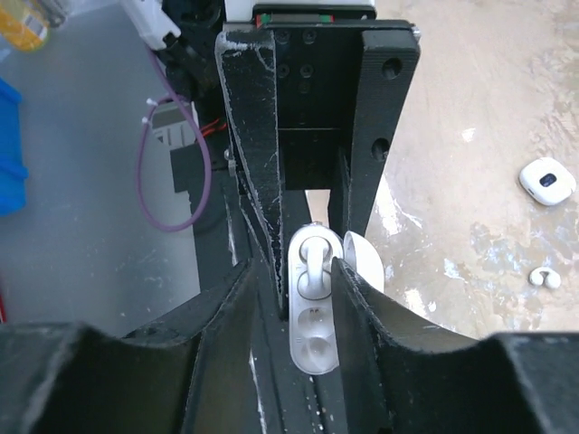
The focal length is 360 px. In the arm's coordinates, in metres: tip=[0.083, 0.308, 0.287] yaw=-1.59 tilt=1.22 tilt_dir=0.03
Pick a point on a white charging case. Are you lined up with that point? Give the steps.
White charging case: pixel (545, 180)
Where the gripper would land if lowered straight down: (294, 267)
Gap right in the picture: about 0.248 m
Gap up in the picture: about 0.144 m
Picture right, in the arm's axes = (cos(yaw), sin(yaw)) = (cos(-1.59), sin(-1.59)) = (-0.019, -1.000)
Picture up, in the arm's axes = (-sin(yaw), cos(yaw)) = (1.000, -0.019)
Move = gap right * picture right + gap up * picture up = 0.248 * (-0.019, -1.000) + 0.144 * (1.000, -0.019) = (0.139, -0.251) m
Goal = tip + move = (0.083, 0.308) + (0.139, -0.251) = (0.222, 0.057) m
Length of the move = sqrt(0.139^2 + (-0.251)^2) = 0.287 m
Lined up (within 0.02 m)? 0.287 >= 0.02, so no
